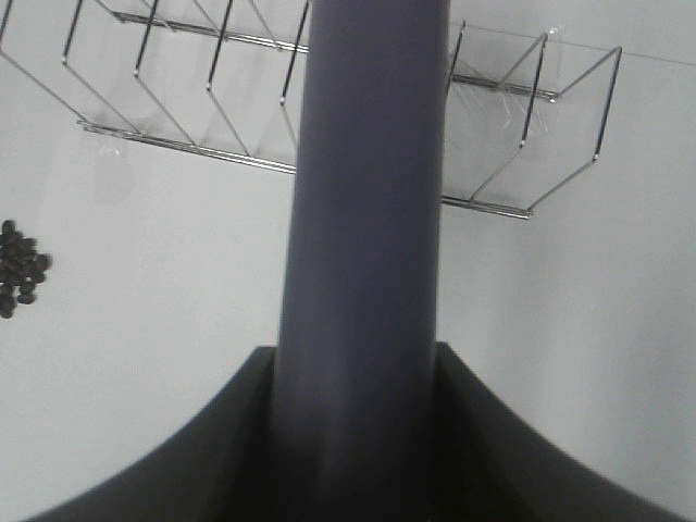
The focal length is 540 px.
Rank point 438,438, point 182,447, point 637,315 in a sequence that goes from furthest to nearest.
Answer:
1. point 637,315
2. point 438,438
3. point 182,447

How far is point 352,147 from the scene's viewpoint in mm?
98

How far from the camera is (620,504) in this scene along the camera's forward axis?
64 millimetres

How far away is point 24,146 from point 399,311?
36.1 cm

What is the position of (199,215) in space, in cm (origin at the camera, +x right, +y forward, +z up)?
(-9.9, 36.2, 1.8)

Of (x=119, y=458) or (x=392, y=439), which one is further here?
(x=119, y=458)

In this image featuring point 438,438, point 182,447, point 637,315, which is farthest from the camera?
point 637,315

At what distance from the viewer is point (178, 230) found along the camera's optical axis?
0.362m

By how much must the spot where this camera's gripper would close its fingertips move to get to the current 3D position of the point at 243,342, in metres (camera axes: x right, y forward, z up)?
(-0.069, 0.235, -0.034)

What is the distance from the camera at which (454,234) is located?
13.99 inches

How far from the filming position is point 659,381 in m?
0.344

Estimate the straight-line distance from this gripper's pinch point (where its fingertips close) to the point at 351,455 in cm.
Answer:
2.8

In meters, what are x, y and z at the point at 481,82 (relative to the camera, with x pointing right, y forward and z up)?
(0.088, 0.361, 0.106)

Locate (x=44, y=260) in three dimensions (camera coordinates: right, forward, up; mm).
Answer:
(-200, 361, -12)

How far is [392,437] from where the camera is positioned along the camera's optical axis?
94mm

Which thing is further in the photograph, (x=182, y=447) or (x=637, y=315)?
(x=637, y=315)

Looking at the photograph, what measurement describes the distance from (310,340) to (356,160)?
3.3cm

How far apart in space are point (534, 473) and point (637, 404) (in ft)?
1.056

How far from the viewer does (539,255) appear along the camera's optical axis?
352mm

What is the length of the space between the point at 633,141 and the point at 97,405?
38.6cm

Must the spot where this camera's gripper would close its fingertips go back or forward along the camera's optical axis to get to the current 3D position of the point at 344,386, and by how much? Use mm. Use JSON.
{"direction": "back", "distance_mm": 27}

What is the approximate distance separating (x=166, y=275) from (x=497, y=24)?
0.274 metres

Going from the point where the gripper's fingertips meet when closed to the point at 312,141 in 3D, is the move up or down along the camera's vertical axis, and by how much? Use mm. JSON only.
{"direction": "up", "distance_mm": 50}

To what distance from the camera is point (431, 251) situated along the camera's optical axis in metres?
0.102

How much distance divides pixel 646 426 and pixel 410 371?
314 millimetres

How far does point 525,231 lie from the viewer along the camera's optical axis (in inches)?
13.93
